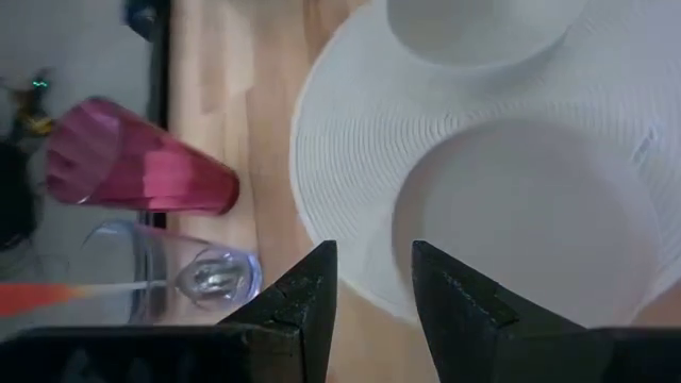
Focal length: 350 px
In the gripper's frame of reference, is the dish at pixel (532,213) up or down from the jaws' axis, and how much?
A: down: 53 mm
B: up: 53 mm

A

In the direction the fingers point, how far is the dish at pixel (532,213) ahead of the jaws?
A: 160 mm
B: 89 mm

A

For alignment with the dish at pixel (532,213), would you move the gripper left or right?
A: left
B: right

B

